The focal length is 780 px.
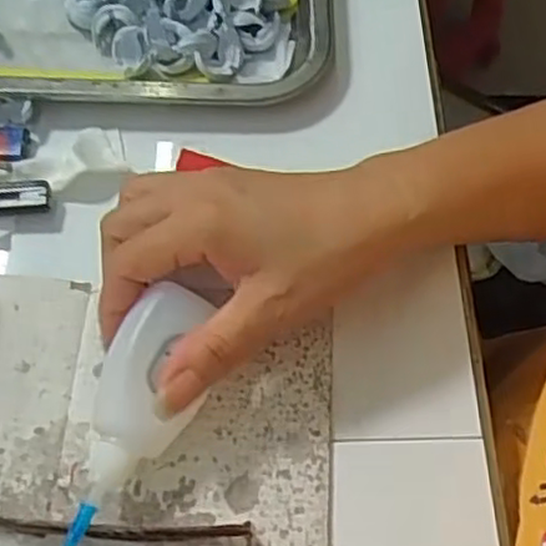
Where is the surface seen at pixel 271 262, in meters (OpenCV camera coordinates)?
(-0.001, -0.004, 0.305)

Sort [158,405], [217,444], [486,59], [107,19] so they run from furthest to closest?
[486,59] > [107,19] > [217,444] > [158,405]

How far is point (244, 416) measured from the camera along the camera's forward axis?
13.21 inches

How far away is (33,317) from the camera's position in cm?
35.2

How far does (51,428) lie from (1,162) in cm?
13.4

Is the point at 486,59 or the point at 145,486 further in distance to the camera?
the point at 486,59

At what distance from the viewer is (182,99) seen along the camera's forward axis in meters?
0.395

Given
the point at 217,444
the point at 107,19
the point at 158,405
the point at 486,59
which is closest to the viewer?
the point at 158,405

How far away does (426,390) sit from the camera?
34.4cm

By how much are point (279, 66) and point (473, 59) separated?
1.242 metres

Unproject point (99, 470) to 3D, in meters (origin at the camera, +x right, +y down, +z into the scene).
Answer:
(-0.065, 0.074, 0.300)

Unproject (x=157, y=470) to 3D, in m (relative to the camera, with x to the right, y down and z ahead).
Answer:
(-0.047, 0.080, 0.324)

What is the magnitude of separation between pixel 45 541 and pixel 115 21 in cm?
25.7

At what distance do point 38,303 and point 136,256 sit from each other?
0.229ft

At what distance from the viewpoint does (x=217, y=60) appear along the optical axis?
417mm

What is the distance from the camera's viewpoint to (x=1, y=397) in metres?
0.336

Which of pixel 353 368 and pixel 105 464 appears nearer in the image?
pixel 105 464

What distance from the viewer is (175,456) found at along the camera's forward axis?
327 millimetres

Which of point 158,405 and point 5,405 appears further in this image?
point 5,405

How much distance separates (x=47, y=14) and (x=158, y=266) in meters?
0.198

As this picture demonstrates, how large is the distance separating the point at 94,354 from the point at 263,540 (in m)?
0.108

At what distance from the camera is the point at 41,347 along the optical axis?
34.7cm

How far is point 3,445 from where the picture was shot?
327 mm
